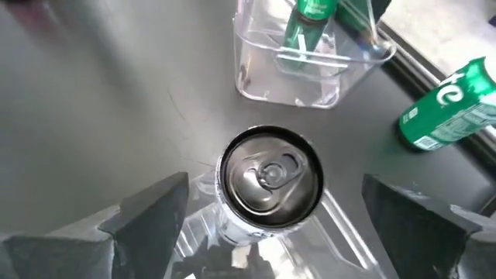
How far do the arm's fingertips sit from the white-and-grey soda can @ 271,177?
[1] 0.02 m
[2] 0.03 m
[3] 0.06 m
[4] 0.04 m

[1] 0.02 m

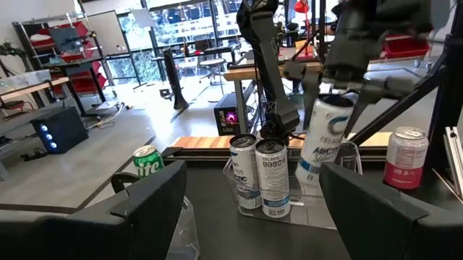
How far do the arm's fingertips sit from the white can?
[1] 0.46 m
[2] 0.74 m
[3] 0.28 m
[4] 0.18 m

[3] 0.28 m

